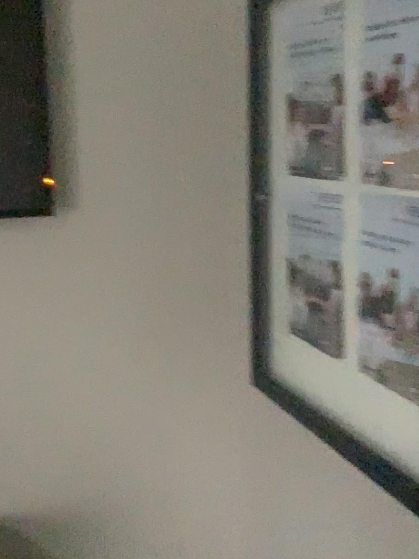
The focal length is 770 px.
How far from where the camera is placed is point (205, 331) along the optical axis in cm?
253

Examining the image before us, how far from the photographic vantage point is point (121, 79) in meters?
2.28

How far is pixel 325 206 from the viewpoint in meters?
1.91

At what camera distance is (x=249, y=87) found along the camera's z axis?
2.34m

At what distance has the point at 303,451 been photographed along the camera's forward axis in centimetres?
215

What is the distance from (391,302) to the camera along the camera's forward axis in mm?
1672

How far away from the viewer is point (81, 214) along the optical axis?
2.32 metres

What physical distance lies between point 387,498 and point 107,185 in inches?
46.8

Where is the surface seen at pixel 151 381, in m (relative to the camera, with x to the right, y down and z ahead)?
(-0.19, 0.33, 2.50)

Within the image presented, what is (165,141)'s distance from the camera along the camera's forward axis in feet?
7.77

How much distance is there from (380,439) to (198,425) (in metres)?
0.92

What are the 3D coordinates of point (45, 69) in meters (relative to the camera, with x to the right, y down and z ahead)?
(-0.47, -0.60, 2.16)

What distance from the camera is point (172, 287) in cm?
247

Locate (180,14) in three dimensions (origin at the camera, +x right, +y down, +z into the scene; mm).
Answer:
(-88, -799, 2303)

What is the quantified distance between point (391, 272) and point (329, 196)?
12.1 inches

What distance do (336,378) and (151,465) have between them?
879mm
